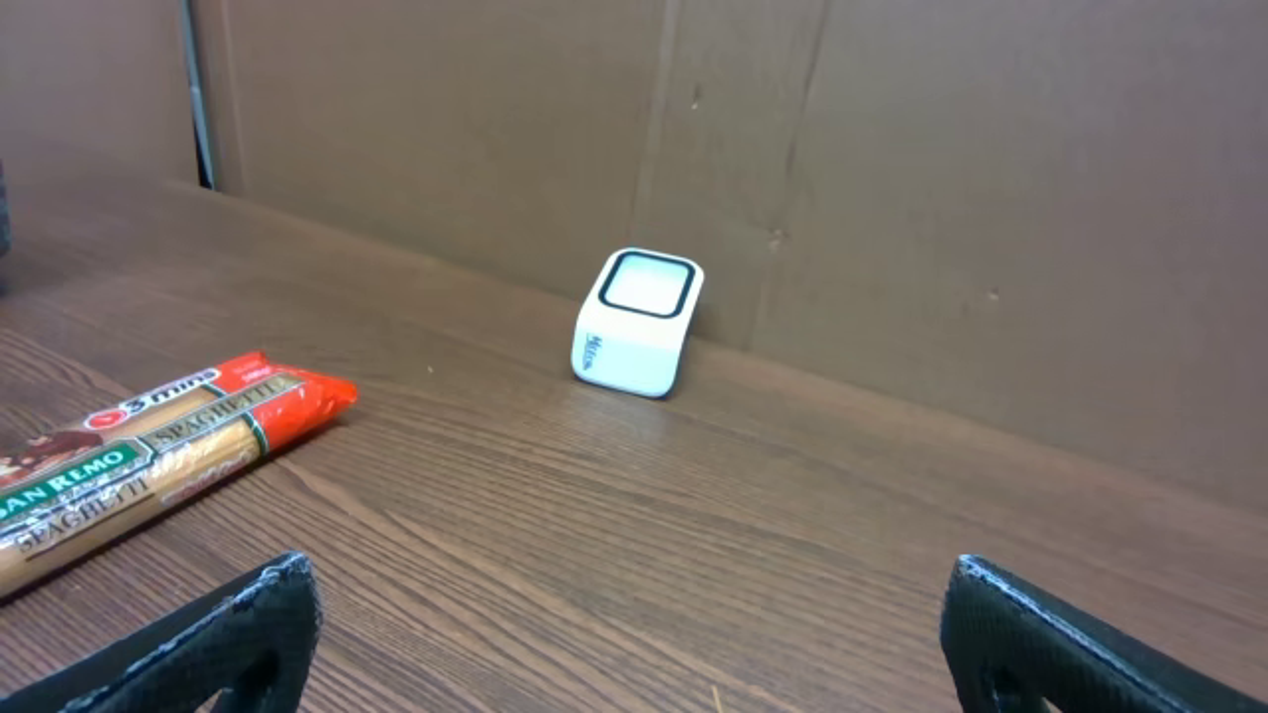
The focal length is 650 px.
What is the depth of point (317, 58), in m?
0.784
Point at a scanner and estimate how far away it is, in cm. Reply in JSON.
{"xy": [638, 321], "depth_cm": 52.0}
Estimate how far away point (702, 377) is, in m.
0.581
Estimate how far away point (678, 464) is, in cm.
45.4
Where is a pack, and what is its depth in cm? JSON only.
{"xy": [139, 466], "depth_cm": 32.9}
